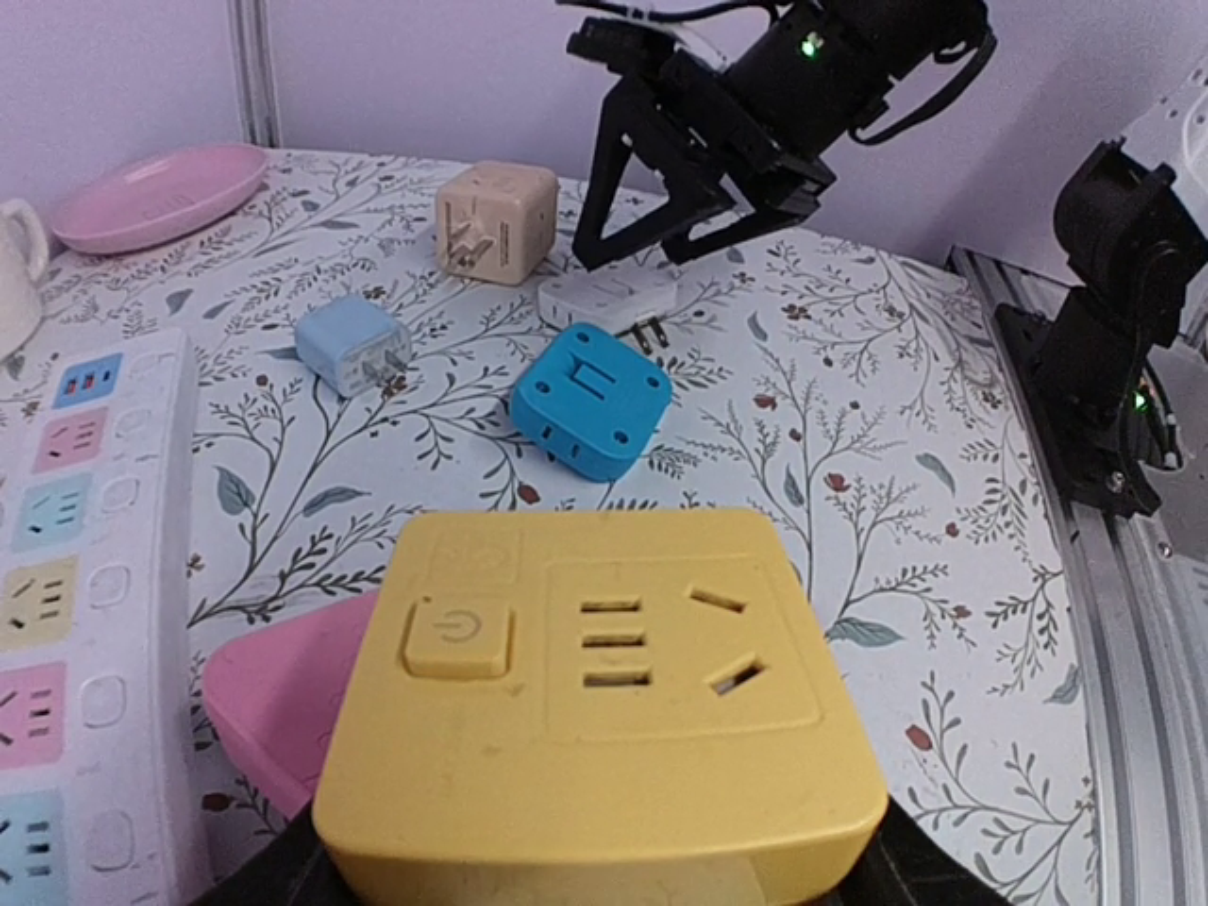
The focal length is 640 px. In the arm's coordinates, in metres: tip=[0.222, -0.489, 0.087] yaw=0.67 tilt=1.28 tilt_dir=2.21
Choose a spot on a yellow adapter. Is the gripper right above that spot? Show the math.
Yellow adapter: at (601, 680)
Going straight down, the gripper lands at: (600, 769)
Offset right in the image ≈ -0.003 m
Offset up in the image ≈ -0.001 m
Image right, in the arm's axes = (cos(yaw), sin(yaw)) = (cos(0.67), sin(0.67)) = (0.784, 0.621)
Image up, in the arm's axes = (-sin(yaw), cos(yaw)) = (-0.621, 0.784)
Move = offset right · image right + offset up · image up = -0.003 · (0.784, 0.621) + (-0.001) · (-0.621, 0.784) = (-0.002, -0.003) m
Goal = tip + move = (0.222, -0.489) + (-0.002, -0.003) = (0.220, -0.492) m
Length of the move = √((-0.002)² + (-0.003)²) = 0.004 m
Lined up (within 0.02 m)? 0.004 < 0.02, so yes
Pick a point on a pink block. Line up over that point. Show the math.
Pink block: at (284, 699)
Going straight down, the gripper lands at: (600, 769)
Offset right in the image ≈ -0.064 m
Offset up in the image ≈ 0.015 m
Image right, in the arm's axes = (cos(yaw), sin(yaw)) = (cos(0.67), sin(0.67)) = (0.784, 0.621)
Image up, in the arm's axes = (-sin(yaw), cos(yaw)) = (-0.621, 0.784)
Move = offset right · image right + offset up · image up = -0.064 · (0.784, 0.621) + 0.015 · (-0.621, 0.784) = (-0.059, -0.028) m
Goal = tip + move = (0.222, -0.489) + (-0.059, -0.028) = (0.163, -0.517) m
Length of the move = √((-0.059)² + (-0.028)²) = 0.065 m
Lined up already (within 0.02 m)? 0.065 ≥ 0.02, so no
